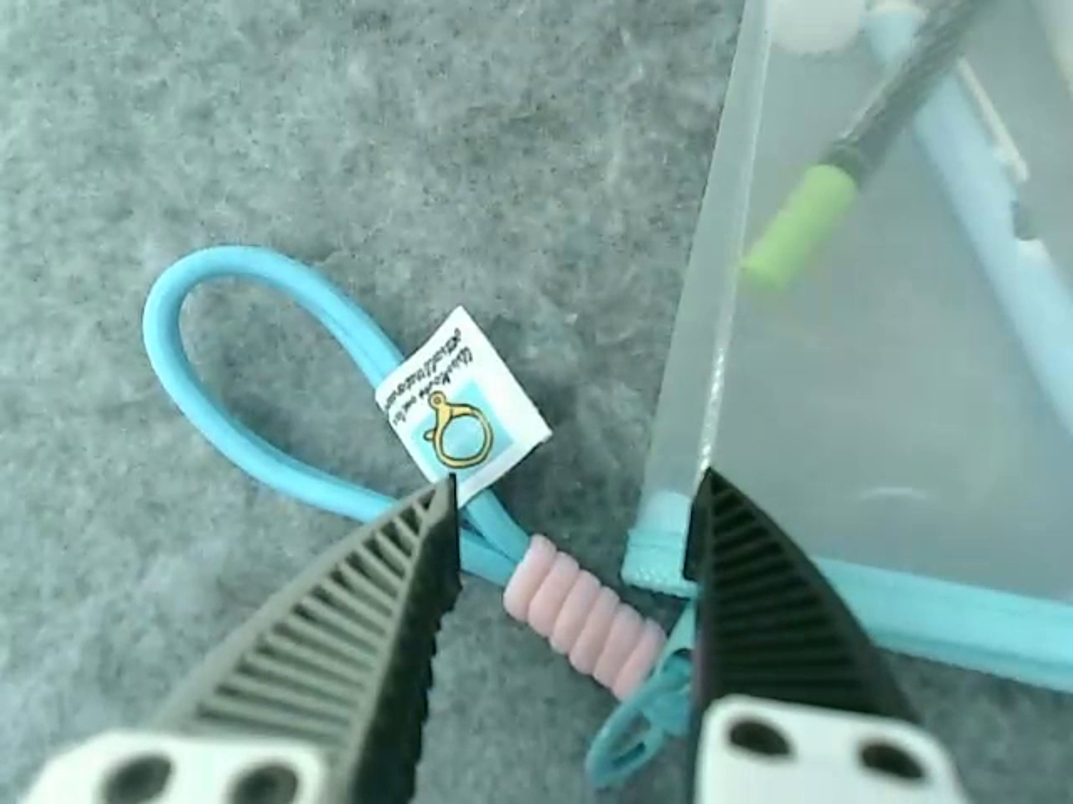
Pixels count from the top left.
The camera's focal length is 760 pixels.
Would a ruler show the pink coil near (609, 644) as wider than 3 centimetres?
nope
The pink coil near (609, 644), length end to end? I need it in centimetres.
approx. 3.0 centimetres
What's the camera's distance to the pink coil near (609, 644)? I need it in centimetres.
approx. 13.9 centimetres
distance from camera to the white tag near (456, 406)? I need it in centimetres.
approx. 15.3 centimetres
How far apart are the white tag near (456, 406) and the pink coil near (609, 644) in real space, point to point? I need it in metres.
approx. 0.054 metres
